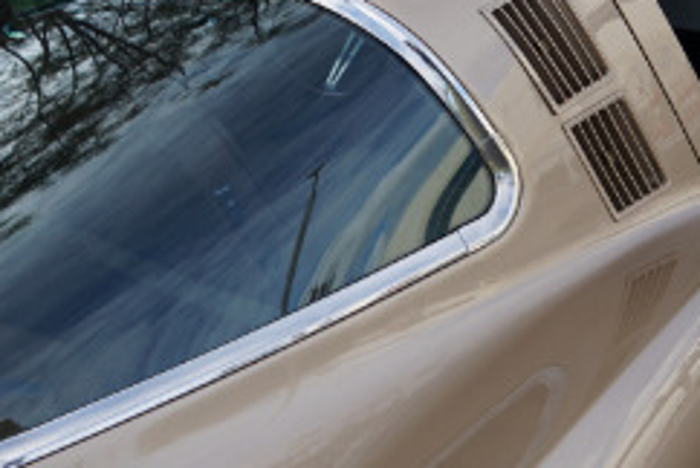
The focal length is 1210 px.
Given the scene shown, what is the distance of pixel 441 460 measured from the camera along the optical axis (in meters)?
1.47

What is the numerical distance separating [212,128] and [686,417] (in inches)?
29.5

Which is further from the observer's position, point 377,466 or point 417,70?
point 417,70

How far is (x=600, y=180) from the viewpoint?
6.00ft

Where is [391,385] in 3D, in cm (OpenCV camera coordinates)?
(5, 18, 151)

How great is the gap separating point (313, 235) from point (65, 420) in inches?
15.6

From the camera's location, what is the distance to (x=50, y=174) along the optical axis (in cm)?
163

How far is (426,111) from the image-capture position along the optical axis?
170 cm

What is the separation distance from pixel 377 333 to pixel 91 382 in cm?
35

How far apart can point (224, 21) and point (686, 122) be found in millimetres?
794

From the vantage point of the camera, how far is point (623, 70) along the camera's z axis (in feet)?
6.25

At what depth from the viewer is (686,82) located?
2.00m

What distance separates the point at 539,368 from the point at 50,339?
2.04ft

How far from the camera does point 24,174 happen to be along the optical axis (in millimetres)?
1640

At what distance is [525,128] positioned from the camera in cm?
174

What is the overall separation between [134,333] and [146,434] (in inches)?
5.5

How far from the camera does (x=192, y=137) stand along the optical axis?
1.65 meters

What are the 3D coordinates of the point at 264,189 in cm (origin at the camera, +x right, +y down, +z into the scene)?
(-11, -6, 163)

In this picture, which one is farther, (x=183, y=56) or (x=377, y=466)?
(x=183, y=56)

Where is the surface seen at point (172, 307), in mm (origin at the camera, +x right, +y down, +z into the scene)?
(-219, 89, 1515)
